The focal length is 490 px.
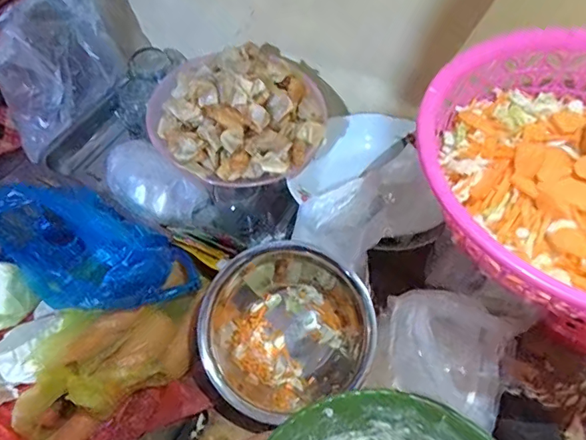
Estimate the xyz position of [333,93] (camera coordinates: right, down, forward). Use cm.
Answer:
(5.6, -18.0, 69.2)

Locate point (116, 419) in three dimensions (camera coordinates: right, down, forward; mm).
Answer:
(-186, 209, 498)

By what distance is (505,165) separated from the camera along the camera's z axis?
0.405 meters

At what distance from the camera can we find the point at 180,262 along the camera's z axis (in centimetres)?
55.1

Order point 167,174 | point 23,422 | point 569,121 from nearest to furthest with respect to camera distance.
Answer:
1. point 569,121
2. point 23,422
3. point 167,174

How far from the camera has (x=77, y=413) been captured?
48.5cm

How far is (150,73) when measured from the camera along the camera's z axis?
750mm

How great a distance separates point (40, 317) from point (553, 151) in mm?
564

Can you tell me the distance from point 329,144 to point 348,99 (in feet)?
0.273

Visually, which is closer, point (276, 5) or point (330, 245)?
point (330, 245)

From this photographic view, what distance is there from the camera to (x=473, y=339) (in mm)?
486

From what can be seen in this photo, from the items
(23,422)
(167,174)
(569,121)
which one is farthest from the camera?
(167,174)

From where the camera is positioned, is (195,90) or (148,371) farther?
(195,90)

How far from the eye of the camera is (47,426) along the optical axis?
48.5 cm

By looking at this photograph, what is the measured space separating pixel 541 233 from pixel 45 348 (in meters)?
0.463

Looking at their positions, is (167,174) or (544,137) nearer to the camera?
(544,137)

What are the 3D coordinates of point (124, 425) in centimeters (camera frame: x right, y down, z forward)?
(-17.7, 21.5, 49.9)

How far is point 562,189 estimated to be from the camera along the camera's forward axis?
38.6 centimetres

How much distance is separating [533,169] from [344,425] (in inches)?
10.75

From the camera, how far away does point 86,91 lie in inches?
29.42

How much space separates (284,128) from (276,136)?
0.014 meters

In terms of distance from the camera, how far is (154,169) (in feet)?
2.067

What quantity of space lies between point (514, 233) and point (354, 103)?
1.202 ft
